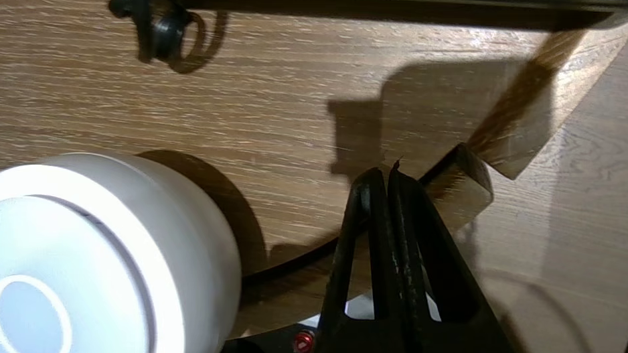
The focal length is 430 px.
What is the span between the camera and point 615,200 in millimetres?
617

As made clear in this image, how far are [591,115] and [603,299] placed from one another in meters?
0.287

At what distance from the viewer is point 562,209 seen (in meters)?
0.645

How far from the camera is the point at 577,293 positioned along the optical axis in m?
0.651

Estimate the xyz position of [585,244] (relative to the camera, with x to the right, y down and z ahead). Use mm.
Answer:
(421, 105, 638)

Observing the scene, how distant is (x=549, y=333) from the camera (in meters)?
0.674

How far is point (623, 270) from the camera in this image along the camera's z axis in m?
0.622

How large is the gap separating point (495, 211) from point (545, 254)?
103 mm

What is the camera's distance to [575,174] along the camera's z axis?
63.2cm

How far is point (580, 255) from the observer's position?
643 millimetres

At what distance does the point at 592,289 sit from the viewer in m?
0.642

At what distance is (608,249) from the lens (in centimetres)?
62.7

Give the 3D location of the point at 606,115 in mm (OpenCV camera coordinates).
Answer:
(429, -89, 606)

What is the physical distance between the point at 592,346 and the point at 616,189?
0.842 feet

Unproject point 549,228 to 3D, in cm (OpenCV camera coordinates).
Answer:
(37.1, 8.2, 65.4)
